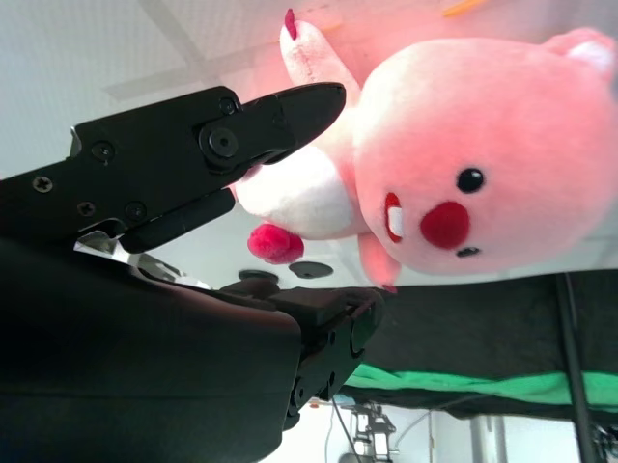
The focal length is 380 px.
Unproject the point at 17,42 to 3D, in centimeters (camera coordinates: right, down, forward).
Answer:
(-16.0, -10.4, 20.5)

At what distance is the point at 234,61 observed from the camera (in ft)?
0.680

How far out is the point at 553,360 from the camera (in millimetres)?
729

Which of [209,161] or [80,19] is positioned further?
[80,19]

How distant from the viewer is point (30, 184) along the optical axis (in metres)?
0.061

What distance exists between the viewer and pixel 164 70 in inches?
8.45

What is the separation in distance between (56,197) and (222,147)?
0.034m

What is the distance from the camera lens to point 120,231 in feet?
0.240

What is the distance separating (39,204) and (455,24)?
0.187 meters

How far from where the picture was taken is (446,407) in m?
1.062

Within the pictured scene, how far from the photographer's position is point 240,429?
0.074 m

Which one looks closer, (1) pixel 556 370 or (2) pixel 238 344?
(2) pixel 238 344

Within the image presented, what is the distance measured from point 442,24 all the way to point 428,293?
767mm

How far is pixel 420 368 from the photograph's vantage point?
828 millimetres

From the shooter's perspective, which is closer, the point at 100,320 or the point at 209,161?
the point at 100,320

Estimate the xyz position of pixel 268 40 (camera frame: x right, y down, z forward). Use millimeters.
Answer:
(-22, -99, 194)

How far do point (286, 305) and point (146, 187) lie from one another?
52 millimetres
